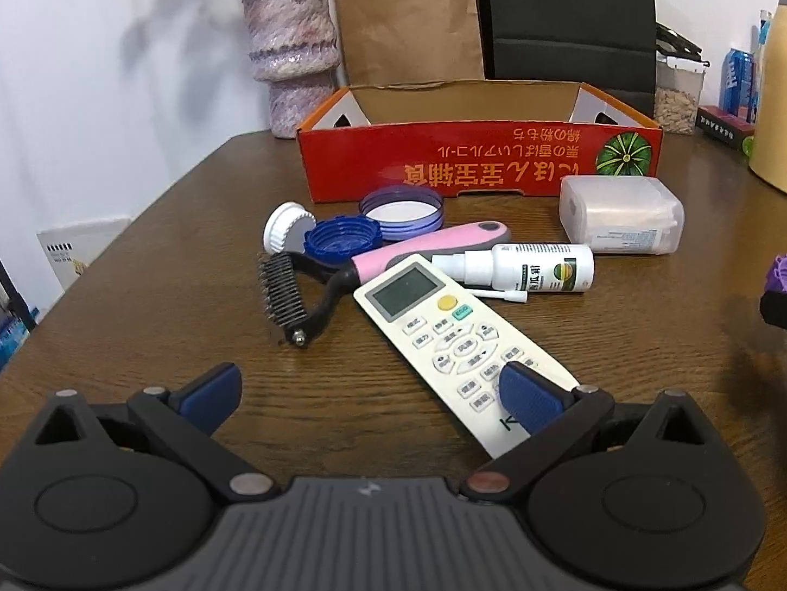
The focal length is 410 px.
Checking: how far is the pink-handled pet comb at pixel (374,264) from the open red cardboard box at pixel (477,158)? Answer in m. approx 0.149 m
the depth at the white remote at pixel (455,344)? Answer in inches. That's 7.2 in.
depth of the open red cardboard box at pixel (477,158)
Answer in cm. It's 32.6 cm away.
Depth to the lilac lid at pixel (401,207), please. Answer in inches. Around 13.1 in.
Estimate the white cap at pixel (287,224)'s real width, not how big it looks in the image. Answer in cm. Best guess: 2.9 cm.
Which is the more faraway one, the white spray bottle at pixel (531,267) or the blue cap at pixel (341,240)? The blue cap sits farther back.
